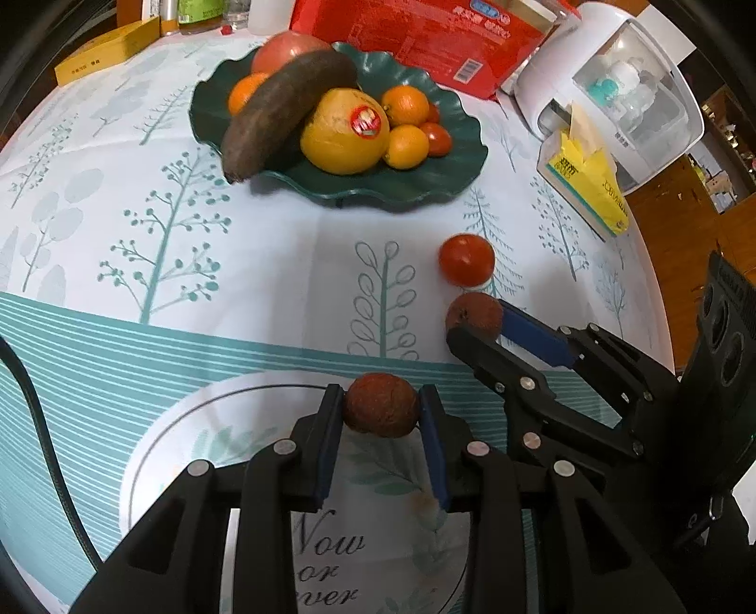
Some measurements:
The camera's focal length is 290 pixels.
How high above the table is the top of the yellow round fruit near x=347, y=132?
Its top is 56 mm up.
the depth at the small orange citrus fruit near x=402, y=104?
Maybe 173 mm.
